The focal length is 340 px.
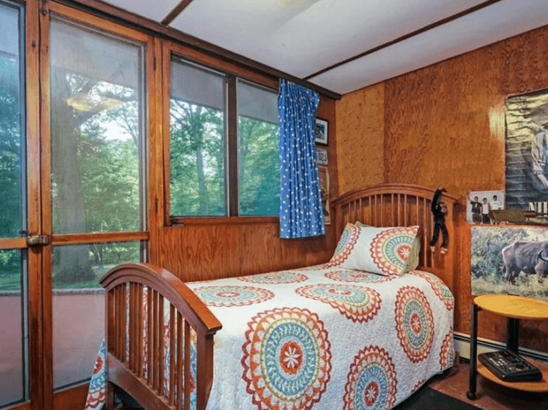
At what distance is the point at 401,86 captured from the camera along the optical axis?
9.76ft

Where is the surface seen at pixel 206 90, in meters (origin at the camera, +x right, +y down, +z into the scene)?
(-0.49, -0.84, 2.55)

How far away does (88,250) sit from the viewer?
2.00m

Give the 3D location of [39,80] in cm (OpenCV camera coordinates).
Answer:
(-122, -65, 185)

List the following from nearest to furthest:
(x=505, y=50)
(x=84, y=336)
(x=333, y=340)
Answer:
(x=333, y=340) → (x=84, y=336) → (x=505, y=50)

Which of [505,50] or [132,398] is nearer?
[132,398]

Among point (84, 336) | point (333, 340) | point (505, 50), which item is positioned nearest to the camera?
point (333, 340)

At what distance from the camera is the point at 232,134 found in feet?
8.75

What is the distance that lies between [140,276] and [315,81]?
7.67 feet

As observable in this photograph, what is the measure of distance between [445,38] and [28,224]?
9.24 ft

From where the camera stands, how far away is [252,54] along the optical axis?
2.60m

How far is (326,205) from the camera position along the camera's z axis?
10.8ft

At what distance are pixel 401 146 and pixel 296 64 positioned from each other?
114 centimetres

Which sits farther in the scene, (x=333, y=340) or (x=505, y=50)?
(x=505, y=50)

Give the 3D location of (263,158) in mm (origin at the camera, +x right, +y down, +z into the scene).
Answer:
(-85, -393, 2875)

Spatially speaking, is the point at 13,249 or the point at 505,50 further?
the point at 505,50

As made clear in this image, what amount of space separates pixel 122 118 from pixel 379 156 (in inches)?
84.8

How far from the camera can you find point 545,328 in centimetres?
216

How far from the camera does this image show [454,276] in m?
2.54

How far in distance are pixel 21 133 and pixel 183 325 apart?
4.38 ft

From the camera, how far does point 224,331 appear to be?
1326 mm

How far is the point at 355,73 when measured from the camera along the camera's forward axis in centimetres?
294

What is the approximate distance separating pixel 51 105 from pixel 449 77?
275 cm
